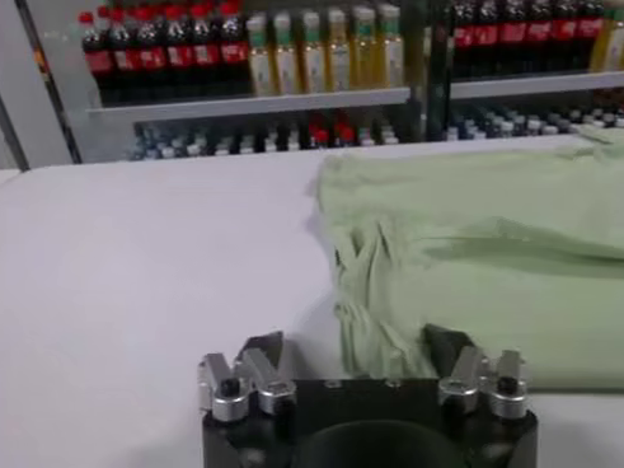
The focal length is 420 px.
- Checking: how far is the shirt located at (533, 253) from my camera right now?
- 307 mm.
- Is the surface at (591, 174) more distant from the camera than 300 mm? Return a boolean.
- True
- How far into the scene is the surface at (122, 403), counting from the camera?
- 216 mm.
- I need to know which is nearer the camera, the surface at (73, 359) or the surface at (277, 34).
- The surface at (73, 359).
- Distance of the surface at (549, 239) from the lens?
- 310 mm.
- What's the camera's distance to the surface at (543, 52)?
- 1142 mm.
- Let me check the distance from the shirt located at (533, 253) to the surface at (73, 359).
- 316 mm.
